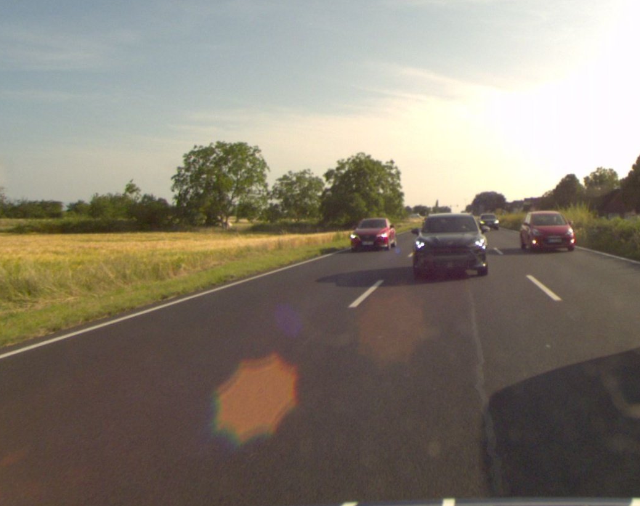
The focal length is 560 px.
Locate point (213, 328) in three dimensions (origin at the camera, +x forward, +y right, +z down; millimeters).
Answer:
(9485, -1501, 1150)

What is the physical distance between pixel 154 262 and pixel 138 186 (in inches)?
2506

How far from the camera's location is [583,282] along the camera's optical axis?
39.1 ft

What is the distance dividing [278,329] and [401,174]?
59.1 meters

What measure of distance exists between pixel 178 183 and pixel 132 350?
5962 centimetres

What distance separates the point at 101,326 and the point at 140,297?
313 centimetres

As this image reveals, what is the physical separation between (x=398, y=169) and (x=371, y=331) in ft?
196

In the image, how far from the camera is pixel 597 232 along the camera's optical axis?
911 inches

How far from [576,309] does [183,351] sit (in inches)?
237

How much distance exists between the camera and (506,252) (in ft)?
71.8

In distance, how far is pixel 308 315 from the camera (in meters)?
9.99

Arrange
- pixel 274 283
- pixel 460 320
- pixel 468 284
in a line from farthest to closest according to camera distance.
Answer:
pixel 274 283 → pixel 468 284 → pixel 460 320

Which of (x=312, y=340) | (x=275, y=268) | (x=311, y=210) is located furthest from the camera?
(x=311, y=210)

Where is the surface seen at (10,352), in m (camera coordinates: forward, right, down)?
(8.74, -3.91, 1.29)

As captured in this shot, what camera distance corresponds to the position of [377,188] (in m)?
62.8

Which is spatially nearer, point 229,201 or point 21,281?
point 21,281

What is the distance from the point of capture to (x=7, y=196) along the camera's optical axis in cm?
7523

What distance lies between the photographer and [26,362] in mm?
8153

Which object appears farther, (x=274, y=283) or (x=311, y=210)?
(x=311, y=210)

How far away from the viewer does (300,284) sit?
1473cm

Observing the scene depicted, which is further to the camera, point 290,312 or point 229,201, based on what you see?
point 229,201

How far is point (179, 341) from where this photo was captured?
342 inches

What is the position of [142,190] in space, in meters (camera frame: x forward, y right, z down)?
(81.00, -21.90, -8.55)
